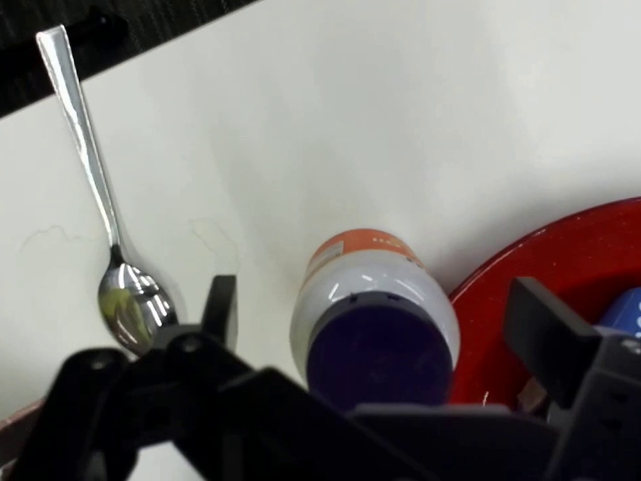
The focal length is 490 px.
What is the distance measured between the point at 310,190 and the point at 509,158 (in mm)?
102

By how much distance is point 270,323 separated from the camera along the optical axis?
27.7 centimetres

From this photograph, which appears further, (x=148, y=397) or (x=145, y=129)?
(x=145, y=129)

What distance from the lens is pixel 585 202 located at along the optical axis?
0.259 m

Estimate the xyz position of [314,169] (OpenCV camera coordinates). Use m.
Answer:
(-0.004, -0.038, 0.262)

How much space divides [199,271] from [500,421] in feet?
0.678

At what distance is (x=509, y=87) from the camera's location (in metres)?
0.251

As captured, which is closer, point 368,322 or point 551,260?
point 368,322

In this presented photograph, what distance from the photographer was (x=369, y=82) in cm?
25.4

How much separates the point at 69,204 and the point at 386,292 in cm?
19.6

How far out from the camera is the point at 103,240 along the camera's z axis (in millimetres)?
274

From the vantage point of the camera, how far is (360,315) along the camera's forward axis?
0.547 ft

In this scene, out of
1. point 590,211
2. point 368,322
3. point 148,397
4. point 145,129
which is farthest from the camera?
point 145,129

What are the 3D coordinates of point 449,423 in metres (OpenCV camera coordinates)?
(0.024, 0.034, 0.094)

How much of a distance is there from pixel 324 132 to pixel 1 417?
10.56 inches

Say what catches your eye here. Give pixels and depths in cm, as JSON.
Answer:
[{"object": "white bottle", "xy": [362, 271], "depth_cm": 18.6}, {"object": "dark purple-black lid", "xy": [378, 350], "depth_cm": 16.8}, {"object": "white table", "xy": [282, 127], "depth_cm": 26.0}, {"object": "spoon", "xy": [85, 144], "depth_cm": 26.5}, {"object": "red dish", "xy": [575, 247], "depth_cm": 24.4}]

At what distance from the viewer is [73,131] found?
264 millimetres

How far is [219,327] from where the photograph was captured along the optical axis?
0.122 m
